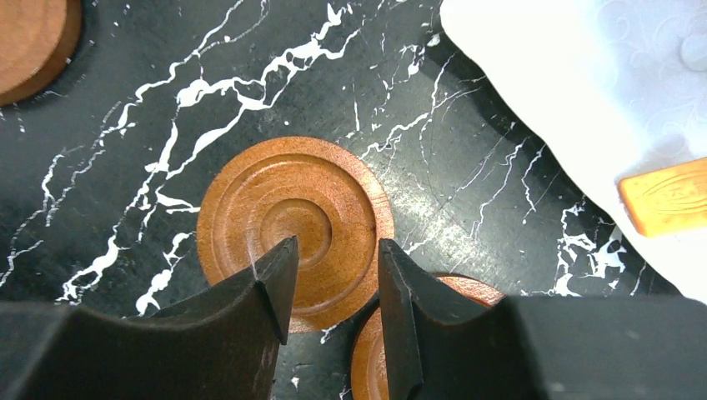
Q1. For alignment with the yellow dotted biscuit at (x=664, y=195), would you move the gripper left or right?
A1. right

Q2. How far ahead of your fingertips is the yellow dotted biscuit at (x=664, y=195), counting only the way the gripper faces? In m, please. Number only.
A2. 0.044

